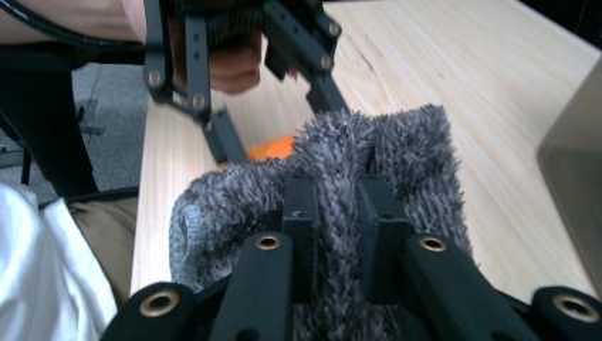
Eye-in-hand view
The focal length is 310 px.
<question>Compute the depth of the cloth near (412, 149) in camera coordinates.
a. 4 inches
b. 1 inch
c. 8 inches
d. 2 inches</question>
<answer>a.</answer>
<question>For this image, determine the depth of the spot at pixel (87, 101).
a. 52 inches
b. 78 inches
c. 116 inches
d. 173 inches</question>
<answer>a.</answer>
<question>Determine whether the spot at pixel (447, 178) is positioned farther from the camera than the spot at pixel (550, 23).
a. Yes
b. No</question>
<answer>b.</answer>
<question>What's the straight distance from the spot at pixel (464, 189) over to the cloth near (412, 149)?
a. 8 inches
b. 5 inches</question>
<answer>a.</answer>
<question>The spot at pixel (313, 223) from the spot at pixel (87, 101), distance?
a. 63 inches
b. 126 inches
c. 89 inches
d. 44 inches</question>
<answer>a.</answer>
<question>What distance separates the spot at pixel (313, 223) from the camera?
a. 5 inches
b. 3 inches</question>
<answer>b.</answer>
